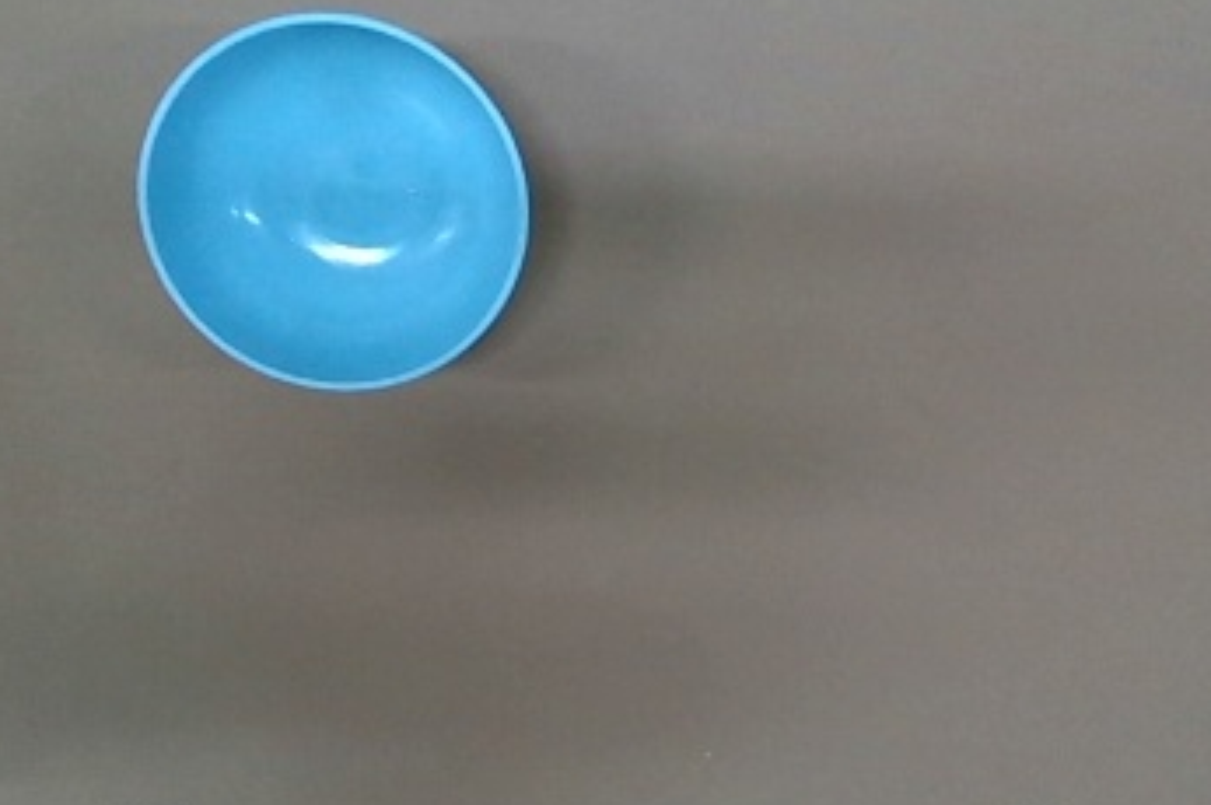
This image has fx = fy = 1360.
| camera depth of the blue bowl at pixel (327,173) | 0.501 m |
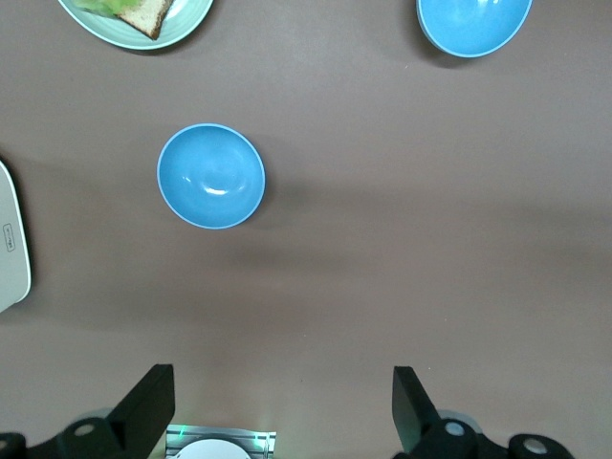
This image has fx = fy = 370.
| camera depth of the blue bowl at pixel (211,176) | 0.499 m |
